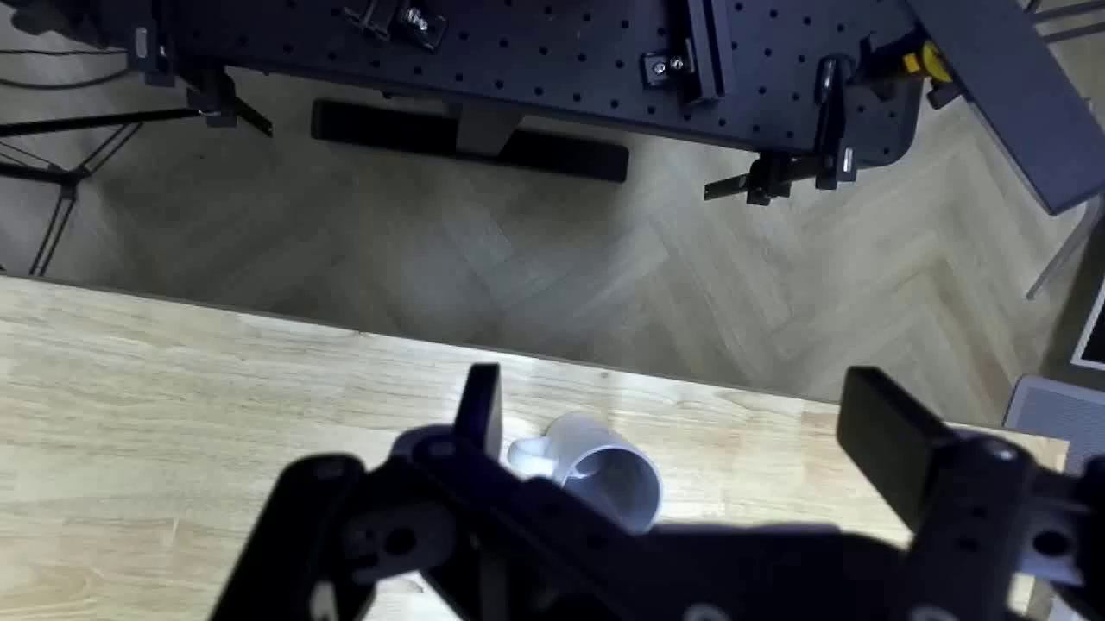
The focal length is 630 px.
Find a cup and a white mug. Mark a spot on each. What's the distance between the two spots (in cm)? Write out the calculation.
Cup: pixel (596, 471), depth ≈ 61.3 cm
White mug: pixel (588, 435), depth ≈ 53.0 cm
Gap in the image plane ≈ 5.3 cm
Depth gap = 61.3 - 53.0 = 8.3 cm
Straight-line distance = √(gap in the image plane² + depth gap²) = √(5.3² + 8.3²) = 9.8 cm
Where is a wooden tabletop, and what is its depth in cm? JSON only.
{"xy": [172, 415], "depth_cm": 54.7}
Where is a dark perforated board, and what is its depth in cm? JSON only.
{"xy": [552, 64], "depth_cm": 51.1}
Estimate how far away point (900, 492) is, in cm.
13.3
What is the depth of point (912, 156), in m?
1.400
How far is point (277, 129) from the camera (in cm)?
116.8
